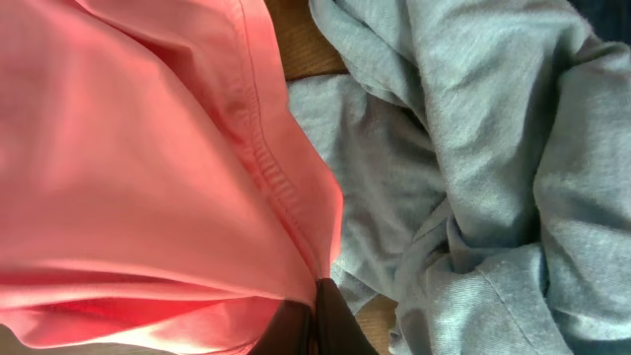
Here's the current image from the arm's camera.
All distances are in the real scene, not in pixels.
Measured point to point, point (430,284) and point (488,24) are nine centimetres apart.
The z-distance from the camera to point (430,284) is eleven centimetres.
By my estimate, point (489,37) is ten centimetres from the camera.
The picture puts point (474,259) at a depth of eleven centimetres.
A string stretched from point (489,37) to point (581,302) would measure eight centimetres.
